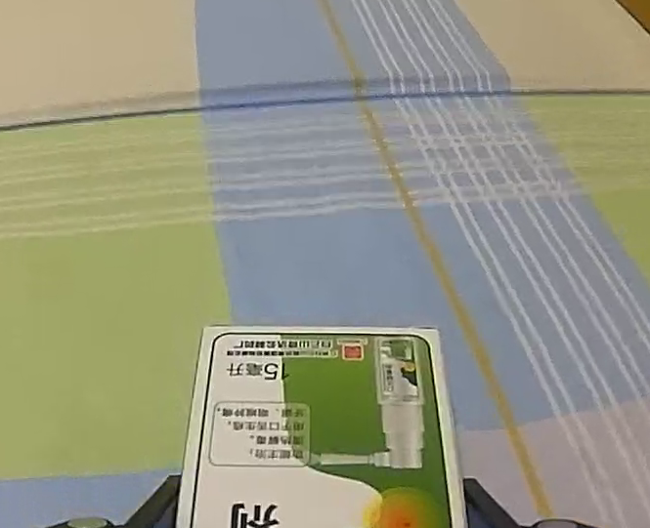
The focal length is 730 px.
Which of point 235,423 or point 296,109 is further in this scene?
point 296,109

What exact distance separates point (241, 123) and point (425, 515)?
20.4cm

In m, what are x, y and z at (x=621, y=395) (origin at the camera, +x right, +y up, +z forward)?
(0.091, -0.039, 0.208)

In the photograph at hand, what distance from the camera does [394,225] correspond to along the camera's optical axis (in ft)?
0.846

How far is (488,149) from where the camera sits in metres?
0.296

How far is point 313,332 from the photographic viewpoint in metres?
0.162

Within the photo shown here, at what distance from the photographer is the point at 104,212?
0.830 ft

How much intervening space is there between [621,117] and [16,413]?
28.8 centimetres

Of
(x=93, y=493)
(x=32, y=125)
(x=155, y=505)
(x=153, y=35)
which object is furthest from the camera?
(x=153, y=35)

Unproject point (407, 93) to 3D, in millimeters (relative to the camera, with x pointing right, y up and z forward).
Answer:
(37, 77, 321)

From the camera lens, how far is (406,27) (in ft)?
1.204

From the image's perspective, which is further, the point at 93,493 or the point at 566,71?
the point at 566,71

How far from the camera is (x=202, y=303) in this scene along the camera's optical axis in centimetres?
22.6

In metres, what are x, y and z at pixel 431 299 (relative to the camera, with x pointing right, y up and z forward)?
(0.034, -0.011, 0.233)

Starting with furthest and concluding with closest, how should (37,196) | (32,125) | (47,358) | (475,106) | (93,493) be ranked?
(475,106) → (32,125) → (37,196) → (47,358) → (93,493)

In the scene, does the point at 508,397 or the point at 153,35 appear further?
the point at 153,35

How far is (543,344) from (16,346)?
163mm

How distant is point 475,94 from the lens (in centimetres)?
32.6

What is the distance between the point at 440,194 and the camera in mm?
272

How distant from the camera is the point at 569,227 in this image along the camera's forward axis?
26.4cm

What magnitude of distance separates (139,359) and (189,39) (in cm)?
19.4

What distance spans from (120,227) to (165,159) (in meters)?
0.041

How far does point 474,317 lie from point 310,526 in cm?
11.8
